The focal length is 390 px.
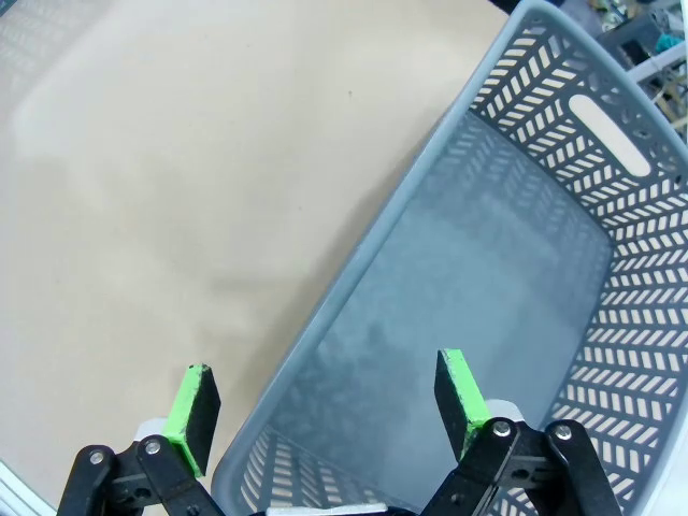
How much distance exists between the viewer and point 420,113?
0.279 m

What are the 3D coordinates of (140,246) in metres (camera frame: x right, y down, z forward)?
(-0.132, -0.013, 0.231)

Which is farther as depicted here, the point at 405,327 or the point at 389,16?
the point at 389,16

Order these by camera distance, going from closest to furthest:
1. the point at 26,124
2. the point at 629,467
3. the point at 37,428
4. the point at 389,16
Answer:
1. the point at 629,467
2. the point at 37,428
3. the point at 26,124
4. the point at 389,16

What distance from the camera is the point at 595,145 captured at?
233mm

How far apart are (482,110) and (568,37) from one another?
105 mm

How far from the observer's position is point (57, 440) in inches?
7.95

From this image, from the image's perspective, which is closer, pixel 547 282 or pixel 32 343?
pixel 32 343

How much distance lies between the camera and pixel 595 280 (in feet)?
0.953

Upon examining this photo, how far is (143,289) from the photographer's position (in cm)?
22.8

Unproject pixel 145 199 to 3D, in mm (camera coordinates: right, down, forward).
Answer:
(-131, -45, 235)

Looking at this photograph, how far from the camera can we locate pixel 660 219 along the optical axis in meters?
0.238

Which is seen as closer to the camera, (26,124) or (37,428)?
(37,428)

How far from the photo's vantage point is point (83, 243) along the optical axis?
0.223m

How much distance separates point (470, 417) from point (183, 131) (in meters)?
0.247

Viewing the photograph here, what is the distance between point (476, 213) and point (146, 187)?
0.767 feet

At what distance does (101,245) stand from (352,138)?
18.9cm

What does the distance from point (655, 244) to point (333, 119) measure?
0.280 metres

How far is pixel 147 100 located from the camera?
0.792 ft

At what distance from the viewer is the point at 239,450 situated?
11.3 cm

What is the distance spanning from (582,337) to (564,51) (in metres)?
0.224

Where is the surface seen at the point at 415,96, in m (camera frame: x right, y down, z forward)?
(0.056, -0.133, 0.280)

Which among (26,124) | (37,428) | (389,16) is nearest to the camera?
(37,428)
